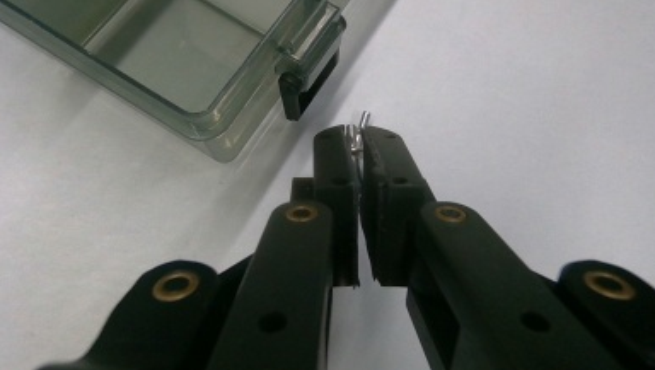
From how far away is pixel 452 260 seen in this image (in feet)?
0.208

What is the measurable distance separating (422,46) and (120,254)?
4.94 inches

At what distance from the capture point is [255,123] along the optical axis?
11.2 centimetres

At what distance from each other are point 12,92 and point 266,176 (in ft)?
0.282

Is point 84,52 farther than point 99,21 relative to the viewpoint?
No

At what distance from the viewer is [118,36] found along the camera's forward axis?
0.128 m

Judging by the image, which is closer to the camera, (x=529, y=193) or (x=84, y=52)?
(x=84, y=52)

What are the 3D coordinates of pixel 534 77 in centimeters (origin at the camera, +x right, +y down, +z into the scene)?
(8.0, -4.1, 14.1)

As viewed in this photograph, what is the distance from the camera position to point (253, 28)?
131 mm

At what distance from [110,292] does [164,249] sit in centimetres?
1.9

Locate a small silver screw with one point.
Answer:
(359, 140)

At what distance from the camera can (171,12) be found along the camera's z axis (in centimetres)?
13.2

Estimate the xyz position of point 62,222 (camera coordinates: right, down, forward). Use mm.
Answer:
(-80, 11, 112)

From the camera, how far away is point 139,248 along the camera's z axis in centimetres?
11.2

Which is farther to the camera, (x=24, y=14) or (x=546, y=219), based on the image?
(x=546, y=219)

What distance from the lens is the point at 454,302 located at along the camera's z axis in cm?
6.1

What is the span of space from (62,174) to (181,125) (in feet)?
0.197

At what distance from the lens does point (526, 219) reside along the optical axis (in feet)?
0.416
